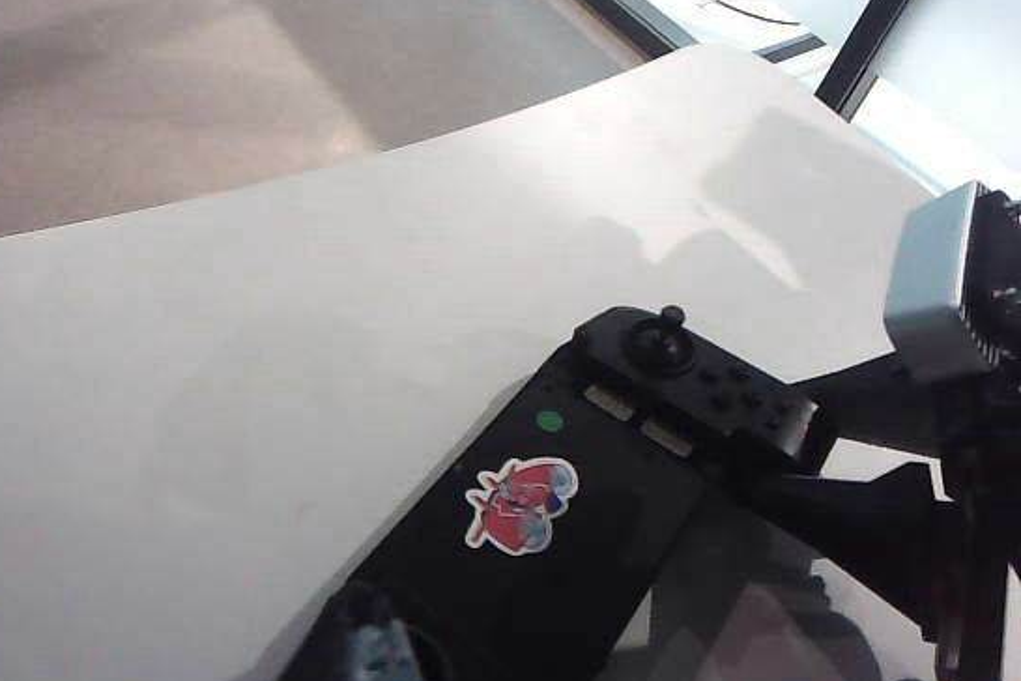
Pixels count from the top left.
the red sticker, width
A rough figure will do. -> 3 centimetres
Quick one: depth of the red sticker? A rough figure will do. -> 30 centimetres
